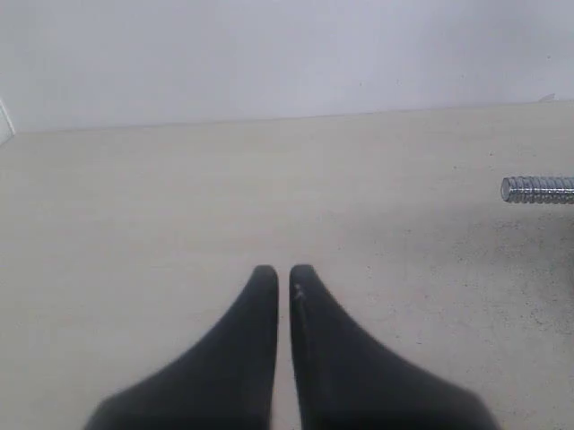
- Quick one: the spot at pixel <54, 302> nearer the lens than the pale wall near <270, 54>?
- Yes.
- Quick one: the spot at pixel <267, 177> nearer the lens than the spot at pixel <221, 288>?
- No.
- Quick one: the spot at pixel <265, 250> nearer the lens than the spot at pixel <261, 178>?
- Yes.
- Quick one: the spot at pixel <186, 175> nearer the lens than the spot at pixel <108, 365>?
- No.
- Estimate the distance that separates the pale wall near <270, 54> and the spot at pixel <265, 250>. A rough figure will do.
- Approximately 32 cm.
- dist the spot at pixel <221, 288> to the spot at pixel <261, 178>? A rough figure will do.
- Approximately 18 cm.
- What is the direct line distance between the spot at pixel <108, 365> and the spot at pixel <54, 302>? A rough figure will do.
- Approximately 10 cm.
